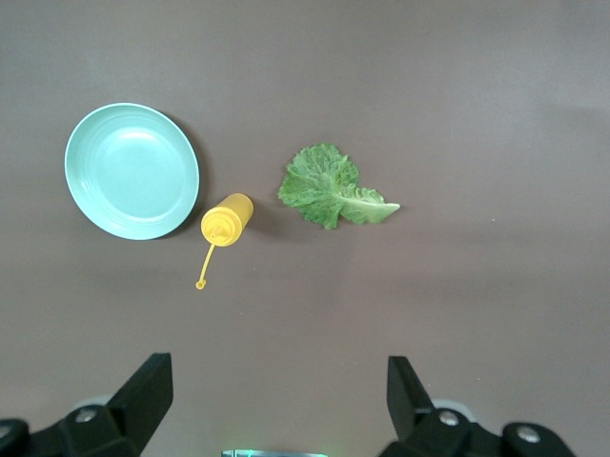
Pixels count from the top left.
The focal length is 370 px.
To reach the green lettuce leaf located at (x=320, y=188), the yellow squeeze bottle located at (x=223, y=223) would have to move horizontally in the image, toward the right.
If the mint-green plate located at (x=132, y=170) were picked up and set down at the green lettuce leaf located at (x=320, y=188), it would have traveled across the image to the right.
